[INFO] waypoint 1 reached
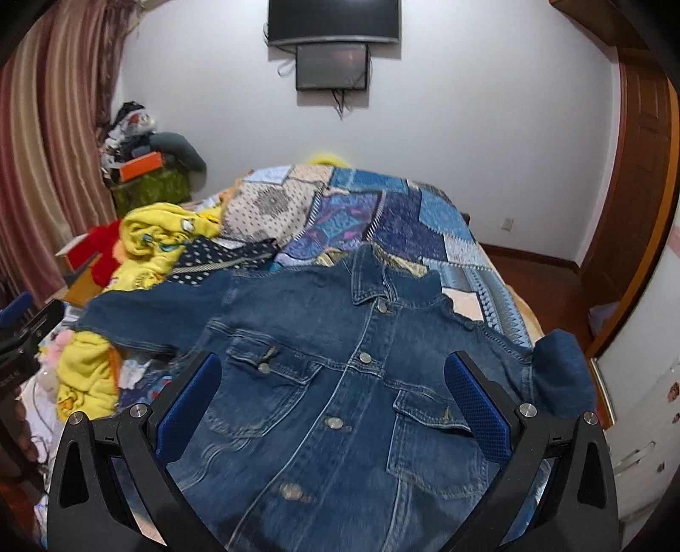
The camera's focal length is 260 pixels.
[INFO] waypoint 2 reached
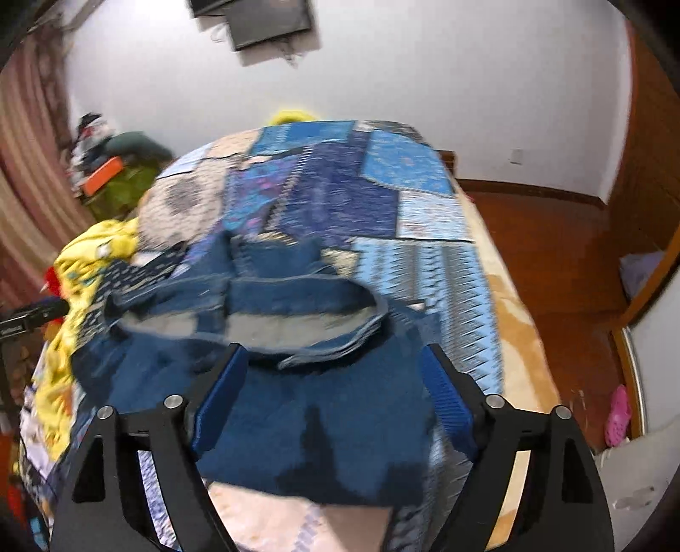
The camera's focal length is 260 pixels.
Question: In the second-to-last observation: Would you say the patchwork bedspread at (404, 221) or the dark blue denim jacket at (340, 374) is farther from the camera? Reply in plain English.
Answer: The patchwork bedspread, by depth.

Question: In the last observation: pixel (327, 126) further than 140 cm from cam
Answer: no

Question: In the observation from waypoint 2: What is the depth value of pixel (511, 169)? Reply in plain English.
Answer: About 119.6 cm.

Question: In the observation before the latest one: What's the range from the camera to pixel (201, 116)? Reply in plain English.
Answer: Depth: 132.9 cm.

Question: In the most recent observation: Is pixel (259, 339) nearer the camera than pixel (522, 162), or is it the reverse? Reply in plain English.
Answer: That would be pixel (259, 339).

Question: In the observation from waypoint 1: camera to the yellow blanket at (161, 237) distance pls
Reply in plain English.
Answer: Its depth is about 53.1 cm.

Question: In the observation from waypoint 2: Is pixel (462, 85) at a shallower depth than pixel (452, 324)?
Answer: no

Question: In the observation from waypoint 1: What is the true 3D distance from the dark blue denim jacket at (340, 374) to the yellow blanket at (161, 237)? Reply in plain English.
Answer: roughly 52.7 cm

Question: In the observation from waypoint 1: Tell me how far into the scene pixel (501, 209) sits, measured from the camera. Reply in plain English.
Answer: Approximately 145.4 cm.

